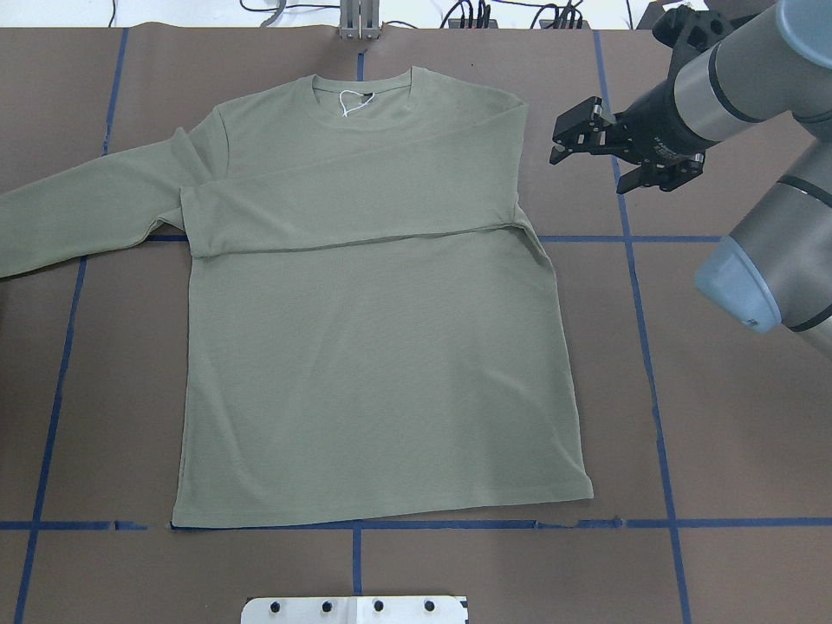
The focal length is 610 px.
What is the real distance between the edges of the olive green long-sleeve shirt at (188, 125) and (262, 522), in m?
0.609
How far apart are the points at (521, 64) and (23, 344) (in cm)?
88.2
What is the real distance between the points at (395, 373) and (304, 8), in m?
0.797
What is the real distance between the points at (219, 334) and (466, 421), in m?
0.358
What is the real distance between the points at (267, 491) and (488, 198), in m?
0.523
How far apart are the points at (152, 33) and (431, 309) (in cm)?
67.2
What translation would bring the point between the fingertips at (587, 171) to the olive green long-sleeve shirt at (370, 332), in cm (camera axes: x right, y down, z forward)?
-25.2, 19.2, 14.9
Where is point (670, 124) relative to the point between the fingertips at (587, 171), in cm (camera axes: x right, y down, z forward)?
1.4, -0.2, -16.8
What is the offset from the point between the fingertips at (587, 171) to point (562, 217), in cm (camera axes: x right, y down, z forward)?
3.8, 1.9, 21.7
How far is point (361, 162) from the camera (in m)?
0.936
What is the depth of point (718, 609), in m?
0.731
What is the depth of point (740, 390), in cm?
82.2
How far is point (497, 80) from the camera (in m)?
1.007
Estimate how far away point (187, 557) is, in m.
0.740
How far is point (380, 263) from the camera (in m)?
0.878
